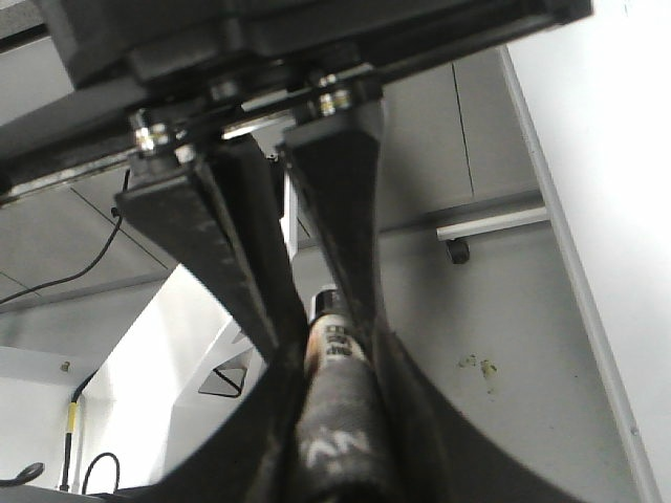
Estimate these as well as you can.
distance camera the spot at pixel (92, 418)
It's 22.0 in away.
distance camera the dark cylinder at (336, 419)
It's 3.1 in away.
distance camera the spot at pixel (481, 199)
It's 46.8 in away.
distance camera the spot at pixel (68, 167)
It's 5.1 in away.
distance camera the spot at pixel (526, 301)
It's 45.1 in away.
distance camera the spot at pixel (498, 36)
It's 4.7 in away.
